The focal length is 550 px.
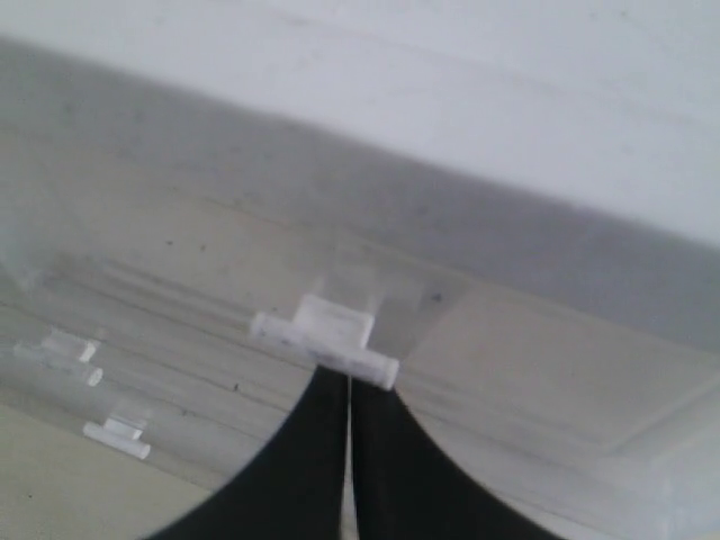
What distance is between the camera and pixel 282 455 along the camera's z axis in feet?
0.257

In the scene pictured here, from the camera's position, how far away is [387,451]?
0.080 m

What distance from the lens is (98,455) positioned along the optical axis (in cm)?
27.3

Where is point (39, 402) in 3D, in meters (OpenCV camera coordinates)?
(-0.163, 0.080, 0.287)

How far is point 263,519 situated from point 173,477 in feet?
0.768

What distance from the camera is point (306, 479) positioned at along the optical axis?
7.2cm

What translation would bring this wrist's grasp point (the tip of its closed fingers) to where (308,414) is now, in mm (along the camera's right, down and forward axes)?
(-7, -5, -30)

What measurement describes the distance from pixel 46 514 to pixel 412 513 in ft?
0.850

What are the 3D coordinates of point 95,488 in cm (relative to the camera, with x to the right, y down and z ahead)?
(-12.4, 11.4, 26.4)

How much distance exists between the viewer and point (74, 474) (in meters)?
0.267

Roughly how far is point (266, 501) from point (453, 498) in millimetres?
23

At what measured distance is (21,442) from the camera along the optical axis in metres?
0.274

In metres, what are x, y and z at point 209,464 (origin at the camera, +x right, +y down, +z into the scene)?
(-0.071, 0.104, 0.268)

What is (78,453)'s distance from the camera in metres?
0.273

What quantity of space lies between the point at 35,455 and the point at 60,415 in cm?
2.0

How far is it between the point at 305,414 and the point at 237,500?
2.4 centimetres

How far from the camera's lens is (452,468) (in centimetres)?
7.5

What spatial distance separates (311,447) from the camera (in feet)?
0.264
